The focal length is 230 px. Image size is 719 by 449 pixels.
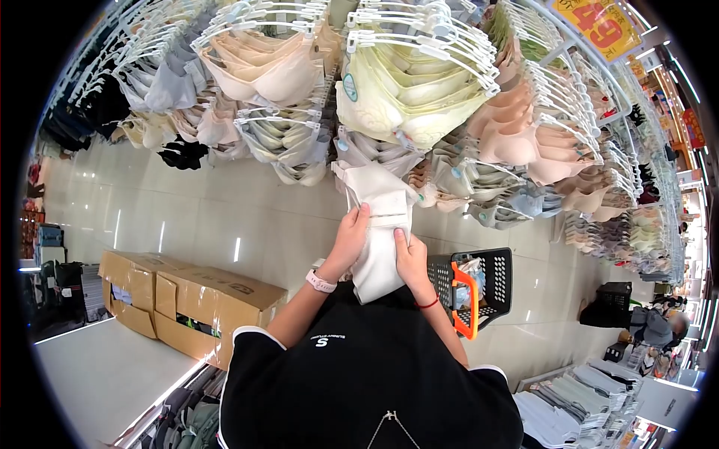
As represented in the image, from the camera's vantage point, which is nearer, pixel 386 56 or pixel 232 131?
pixel 386 56

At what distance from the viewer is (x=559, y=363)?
1758 mm

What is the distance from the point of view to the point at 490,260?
1276mm

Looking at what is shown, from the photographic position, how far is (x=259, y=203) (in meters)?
1.372

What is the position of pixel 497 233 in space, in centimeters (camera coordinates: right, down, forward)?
(104.5, -5.7, 177.2)

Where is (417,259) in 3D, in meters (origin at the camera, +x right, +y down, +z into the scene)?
(0.075, 0.034, 0.403)

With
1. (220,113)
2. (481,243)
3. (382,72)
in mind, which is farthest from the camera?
(481,243)

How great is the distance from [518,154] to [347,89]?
0.455 metres

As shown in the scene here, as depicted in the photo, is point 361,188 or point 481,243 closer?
point 361,188

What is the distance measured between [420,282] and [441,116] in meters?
0.308

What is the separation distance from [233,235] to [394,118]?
134.4 centimetres

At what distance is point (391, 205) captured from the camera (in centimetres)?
40.2

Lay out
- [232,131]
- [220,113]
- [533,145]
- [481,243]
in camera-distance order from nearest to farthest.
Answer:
[533,145], [220,113], [232,131], [481,243]

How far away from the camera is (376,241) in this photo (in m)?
0.402

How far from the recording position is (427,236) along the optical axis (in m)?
1.620

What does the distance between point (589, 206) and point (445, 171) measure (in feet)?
1.912

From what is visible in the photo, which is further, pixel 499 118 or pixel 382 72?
pixel 499 118

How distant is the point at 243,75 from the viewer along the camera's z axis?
0.340m

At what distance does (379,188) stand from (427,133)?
0.475ft

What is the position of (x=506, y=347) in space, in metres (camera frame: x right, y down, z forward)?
(1.194, 0.969, 1.688)

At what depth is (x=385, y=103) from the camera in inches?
13.62

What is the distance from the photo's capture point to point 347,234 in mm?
389

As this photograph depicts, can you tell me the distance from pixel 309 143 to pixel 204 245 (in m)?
1.184
